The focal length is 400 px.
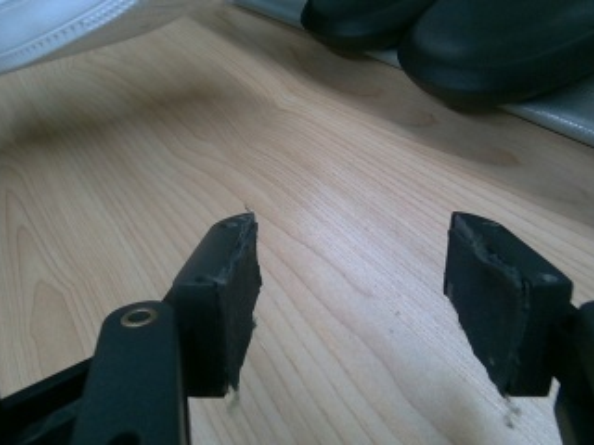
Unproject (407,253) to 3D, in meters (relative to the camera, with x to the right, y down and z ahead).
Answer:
(0.049, 0.014, 0.177)

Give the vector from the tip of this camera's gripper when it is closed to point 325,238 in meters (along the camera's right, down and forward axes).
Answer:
(-0.001, 0.001, 0.084)

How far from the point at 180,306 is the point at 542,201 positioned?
162 millimetres

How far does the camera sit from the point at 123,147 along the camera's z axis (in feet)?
0.962

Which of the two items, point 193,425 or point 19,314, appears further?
point 19,314

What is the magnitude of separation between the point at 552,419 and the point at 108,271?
218mm

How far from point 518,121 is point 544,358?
0.163m

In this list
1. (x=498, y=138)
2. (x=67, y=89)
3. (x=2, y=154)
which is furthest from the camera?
(x=67, y=89)

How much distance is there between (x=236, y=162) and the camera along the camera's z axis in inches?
9.73

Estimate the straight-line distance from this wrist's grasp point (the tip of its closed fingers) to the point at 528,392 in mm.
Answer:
54

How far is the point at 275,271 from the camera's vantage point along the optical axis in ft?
0.637

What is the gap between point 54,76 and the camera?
39.8cm

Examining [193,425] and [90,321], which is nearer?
[193,425]

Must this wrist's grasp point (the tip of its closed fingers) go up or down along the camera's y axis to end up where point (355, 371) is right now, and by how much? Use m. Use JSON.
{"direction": "down", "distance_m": 0.052}

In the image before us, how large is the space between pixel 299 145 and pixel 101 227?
5.17 inches

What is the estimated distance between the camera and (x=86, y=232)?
25.5 centimetres

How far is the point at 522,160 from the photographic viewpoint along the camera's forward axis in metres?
0.184

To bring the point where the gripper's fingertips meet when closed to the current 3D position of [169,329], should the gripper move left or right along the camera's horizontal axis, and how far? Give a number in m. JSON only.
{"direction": "left", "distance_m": 0.036}

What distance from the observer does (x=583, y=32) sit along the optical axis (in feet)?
0.553

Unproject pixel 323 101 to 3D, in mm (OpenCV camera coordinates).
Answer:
(17, -77, 253)

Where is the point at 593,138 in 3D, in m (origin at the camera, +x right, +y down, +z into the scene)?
(0.133, -0.038, 0.172)

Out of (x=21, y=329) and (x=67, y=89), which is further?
(x=67, y=89)

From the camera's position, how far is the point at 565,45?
0.169 m

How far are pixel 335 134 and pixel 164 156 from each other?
4.61 inches

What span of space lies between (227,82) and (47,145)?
15.5 cm

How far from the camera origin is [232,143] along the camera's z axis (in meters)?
0.258

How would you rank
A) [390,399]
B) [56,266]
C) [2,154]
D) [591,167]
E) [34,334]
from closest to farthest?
[390,399] < [591,167] < [34,334] < [56,266] < [2,154]
